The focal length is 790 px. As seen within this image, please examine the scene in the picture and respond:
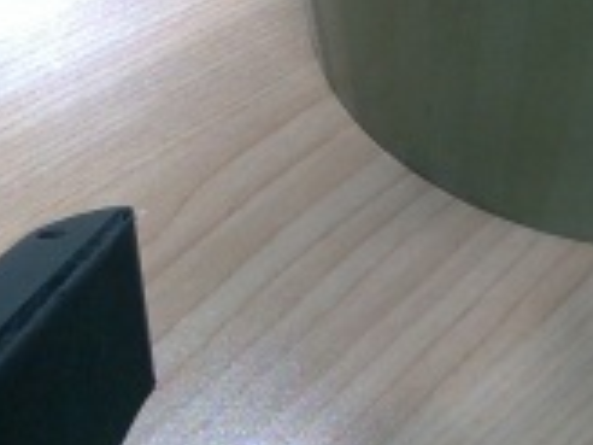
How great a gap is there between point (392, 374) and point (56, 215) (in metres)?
0.082

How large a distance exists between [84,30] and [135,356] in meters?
0.134

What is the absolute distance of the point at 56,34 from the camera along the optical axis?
0.707 ft

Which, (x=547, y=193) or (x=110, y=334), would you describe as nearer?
(x=110, y=334)

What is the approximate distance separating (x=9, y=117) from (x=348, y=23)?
0.287 ft

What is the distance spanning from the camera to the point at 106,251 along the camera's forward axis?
0.315ft

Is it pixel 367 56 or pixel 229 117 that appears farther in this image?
pixel 229 117

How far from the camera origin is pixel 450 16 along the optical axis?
0.132 meters

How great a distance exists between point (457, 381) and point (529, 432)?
0.016 metres

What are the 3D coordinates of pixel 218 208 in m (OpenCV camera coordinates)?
(-0.016, -0.003, 0.176)

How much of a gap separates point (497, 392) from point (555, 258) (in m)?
0.034

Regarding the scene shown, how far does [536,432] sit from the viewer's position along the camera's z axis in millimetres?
137

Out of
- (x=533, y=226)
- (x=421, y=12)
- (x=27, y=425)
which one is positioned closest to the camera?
(x=27, y=425)

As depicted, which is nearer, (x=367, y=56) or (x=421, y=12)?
(x=421, y=12)

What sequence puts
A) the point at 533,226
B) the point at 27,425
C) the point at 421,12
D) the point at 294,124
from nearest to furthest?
the point at 27,425, the point at 421,12, the point at 533,226, the point at 294,124

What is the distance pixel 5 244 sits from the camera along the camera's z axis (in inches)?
6.91

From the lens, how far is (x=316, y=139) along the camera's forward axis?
0.185 meters

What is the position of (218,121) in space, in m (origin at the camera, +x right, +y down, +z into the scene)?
(-0.017, -0.024, 0.192)

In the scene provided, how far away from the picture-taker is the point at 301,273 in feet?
0.535

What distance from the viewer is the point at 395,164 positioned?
0.178 m

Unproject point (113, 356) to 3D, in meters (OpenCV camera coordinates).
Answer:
(-0.021, 0.016, 0.097)

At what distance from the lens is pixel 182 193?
179 millimetres

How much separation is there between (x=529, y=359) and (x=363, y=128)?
0.225ft
